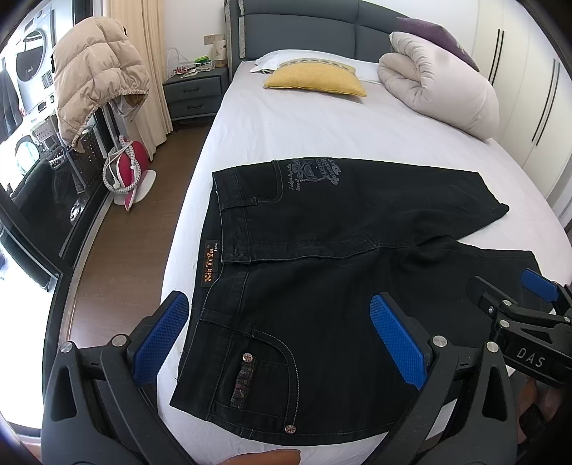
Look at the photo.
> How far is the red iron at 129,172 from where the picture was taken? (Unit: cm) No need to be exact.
roughly 91 cm
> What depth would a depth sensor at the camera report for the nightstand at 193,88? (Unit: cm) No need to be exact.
roughly 137 cm
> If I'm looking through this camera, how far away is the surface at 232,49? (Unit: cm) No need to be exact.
roughly 132 cm
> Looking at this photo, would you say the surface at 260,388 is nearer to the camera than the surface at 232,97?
yes
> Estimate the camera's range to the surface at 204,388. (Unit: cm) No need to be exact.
roughly 18 cm
